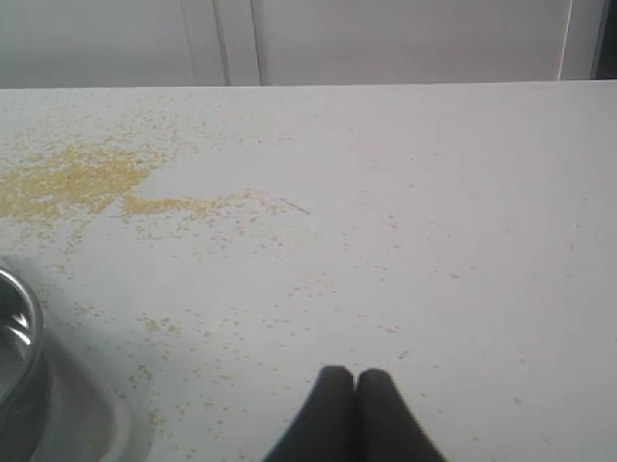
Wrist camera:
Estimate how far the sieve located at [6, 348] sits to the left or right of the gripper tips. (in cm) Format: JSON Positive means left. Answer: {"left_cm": 19.8}
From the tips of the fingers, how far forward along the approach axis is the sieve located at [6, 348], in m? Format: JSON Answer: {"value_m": 0.218}
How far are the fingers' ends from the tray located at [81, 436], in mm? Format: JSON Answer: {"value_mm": 248}
